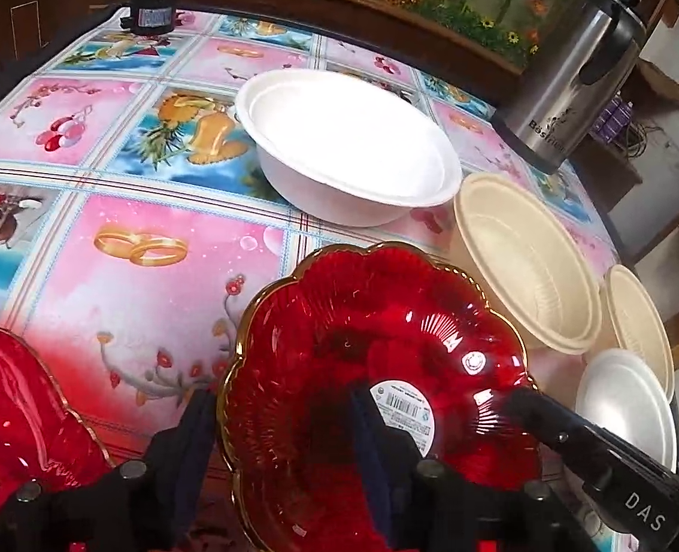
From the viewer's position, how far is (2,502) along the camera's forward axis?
80 millimetres

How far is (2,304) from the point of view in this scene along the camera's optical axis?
128 mm

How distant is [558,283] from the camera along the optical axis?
270mm

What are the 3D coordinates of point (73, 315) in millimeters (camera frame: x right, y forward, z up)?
(-127, 143, -18)

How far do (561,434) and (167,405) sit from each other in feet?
0.594

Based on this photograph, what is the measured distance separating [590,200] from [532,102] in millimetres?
208

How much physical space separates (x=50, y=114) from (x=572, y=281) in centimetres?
44.7

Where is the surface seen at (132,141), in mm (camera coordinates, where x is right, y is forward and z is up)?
(-143, 220, 100)

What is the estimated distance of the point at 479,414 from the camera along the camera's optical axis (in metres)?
0.180

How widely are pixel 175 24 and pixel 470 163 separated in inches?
15.55

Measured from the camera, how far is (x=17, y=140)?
186 mm

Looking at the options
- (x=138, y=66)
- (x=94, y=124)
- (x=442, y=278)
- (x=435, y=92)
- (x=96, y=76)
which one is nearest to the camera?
(x=442, y=278)

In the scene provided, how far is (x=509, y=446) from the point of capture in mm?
164

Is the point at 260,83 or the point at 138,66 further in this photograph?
the point at 138,66

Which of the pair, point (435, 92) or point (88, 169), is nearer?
point (88, 169)

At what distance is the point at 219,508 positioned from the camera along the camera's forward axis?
12.4 cm

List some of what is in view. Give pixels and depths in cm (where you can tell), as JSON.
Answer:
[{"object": "small white bowl", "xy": [627, 408]}, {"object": "small black pot", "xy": [154, 12], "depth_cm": 31.2}, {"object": "large white bowl", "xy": [345, 144], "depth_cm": 27.7}, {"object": "steel thermos", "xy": [573, 72]}, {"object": "small cream bowl", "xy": [639, 324]}, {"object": "colourful patterned cloth", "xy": [142, 198], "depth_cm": 19.5}]

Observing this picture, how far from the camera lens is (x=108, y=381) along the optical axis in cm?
13.5
